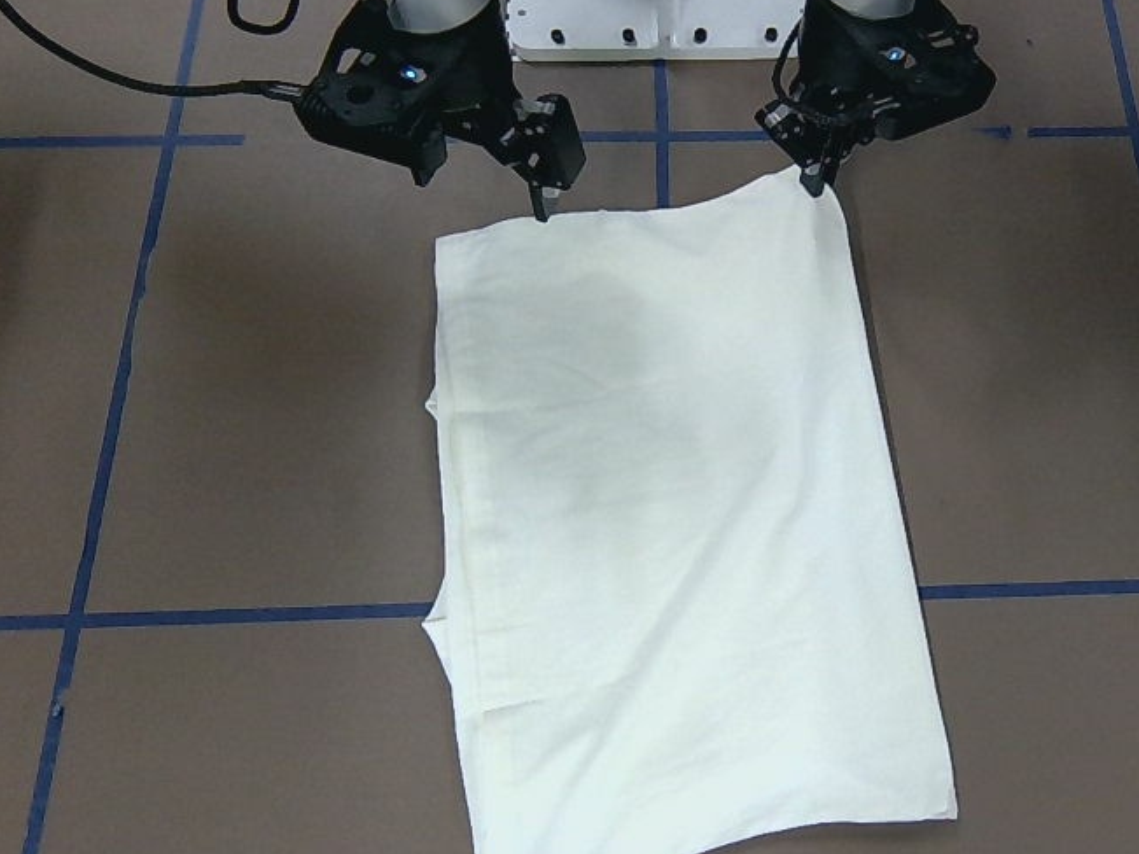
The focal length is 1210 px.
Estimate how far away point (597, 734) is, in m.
0.783
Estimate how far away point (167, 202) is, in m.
0.955
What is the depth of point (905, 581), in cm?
83.4
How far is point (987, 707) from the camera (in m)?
0.812
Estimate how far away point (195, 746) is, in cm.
78.1
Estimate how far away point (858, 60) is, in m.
0.774
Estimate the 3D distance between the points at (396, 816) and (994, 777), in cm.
38.6
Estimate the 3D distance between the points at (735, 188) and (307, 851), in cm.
57.5
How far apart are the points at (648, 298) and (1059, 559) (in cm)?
36.1
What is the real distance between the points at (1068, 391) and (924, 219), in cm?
18.2
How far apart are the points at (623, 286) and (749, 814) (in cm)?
40.2
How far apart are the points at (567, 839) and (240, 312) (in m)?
0.469
